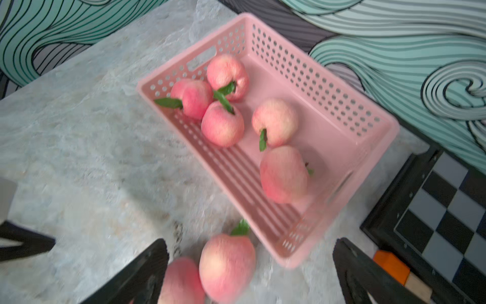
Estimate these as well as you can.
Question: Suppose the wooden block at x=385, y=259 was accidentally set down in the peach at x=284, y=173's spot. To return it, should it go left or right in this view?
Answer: right

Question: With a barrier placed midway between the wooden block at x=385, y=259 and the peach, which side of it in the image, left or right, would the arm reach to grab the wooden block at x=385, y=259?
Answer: right

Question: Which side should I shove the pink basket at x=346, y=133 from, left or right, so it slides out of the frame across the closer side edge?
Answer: left

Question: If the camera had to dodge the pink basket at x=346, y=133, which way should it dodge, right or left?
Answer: left

